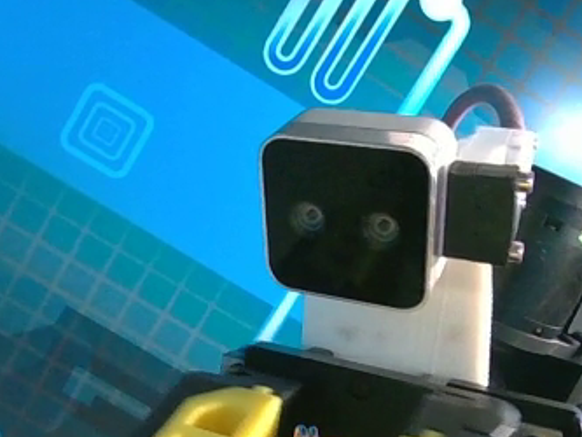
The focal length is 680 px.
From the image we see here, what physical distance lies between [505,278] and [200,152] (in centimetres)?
48.7

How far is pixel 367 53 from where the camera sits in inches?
26.15

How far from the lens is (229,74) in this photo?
668 mm

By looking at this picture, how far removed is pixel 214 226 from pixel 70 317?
0.583 ft

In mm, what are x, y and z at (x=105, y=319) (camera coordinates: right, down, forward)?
(-191, 104, 704)

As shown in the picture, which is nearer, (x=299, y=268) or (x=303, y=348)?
(x=299, y=268)

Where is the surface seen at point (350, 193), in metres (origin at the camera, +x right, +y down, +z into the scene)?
(0.014, -0.006, 0.155)

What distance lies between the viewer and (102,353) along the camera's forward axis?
0.709 metres

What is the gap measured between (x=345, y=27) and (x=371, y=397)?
54.5 cm

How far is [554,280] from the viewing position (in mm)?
226

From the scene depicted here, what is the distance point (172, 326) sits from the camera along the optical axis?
0.705m

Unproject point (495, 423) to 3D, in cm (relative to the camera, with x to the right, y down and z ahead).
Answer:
(4.5, 4.5, 14.7)

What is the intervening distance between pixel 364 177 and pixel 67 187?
0.584 m

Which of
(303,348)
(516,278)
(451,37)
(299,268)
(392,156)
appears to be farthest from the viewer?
(451,37)

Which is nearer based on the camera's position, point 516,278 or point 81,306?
point 516,278

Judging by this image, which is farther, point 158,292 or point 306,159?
point 158,292

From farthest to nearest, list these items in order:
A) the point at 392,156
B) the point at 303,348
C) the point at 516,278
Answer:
the point at 516,278, the point at 303,348, the point at 392,156

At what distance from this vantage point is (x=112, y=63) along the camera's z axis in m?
0.666

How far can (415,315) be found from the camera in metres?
0.180

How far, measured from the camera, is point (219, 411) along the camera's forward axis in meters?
0.151

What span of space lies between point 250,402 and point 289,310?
55.2cm

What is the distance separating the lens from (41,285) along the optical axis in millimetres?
699

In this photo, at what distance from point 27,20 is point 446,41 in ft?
1.333
